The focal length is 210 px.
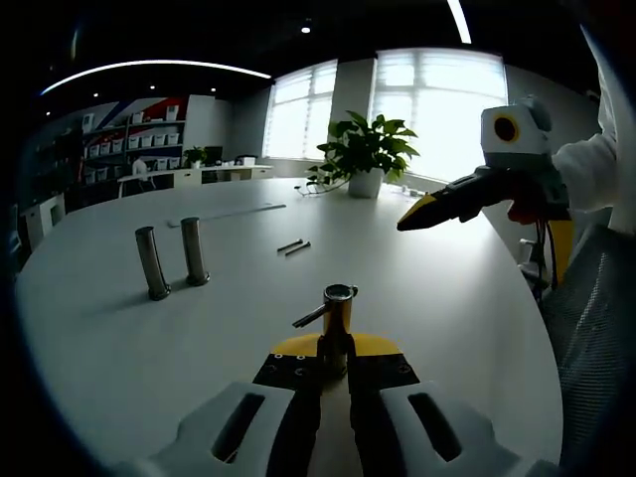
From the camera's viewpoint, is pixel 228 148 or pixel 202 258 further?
pixel 228 148

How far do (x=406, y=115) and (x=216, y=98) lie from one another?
194.40 inches

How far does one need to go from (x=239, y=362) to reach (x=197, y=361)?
30 millimetres

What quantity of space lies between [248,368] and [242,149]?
5.397 m

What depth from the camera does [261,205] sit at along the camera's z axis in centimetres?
50.9

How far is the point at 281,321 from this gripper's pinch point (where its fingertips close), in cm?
5.9

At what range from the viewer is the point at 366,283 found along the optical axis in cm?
22.5

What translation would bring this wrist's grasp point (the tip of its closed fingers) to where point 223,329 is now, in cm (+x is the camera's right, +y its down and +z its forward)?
(-8.5, 0.7, 1.9)

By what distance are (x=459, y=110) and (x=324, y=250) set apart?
2.524 m

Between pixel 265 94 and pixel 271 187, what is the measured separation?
4368mm

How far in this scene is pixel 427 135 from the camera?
6.688ft

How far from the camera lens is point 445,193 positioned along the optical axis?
0.589ft

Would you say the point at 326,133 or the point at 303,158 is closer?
the point at 326,133

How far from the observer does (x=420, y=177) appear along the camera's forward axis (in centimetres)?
218.9

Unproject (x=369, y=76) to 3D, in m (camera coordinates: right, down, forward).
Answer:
(0.520, -2.272, 2.187)

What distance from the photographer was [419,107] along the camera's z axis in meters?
1.991

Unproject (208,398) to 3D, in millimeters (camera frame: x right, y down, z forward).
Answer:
(-70, 89, 79)

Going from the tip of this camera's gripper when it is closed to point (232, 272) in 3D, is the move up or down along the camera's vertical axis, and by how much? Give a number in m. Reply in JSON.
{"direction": "up", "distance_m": 0.026}

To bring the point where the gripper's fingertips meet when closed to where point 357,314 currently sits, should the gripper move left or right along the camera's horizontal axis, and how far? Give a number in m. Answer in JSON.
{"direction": "right", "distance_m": 0.019}

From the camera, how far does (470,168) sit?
5.991ft

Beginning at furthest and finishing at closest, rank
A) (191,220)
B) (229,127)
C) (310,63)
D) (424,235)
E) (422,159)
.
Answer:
(229,127), (310,63), (422,159), (424,235), (191,220)

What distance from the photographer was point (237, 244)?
275mm

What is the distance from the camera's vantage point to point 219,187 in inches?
28.86

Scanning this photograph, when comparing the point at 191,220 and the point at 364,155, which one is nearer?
the point at 191,220

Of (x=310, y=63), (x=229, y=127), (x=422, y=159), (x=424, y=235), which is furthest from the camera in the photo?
(x=229, y=127)

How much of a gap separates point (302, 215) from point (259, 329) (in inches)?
13.45

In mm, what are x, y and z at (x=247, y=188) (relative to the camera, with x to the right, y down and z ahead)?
(-325, -211, 762)
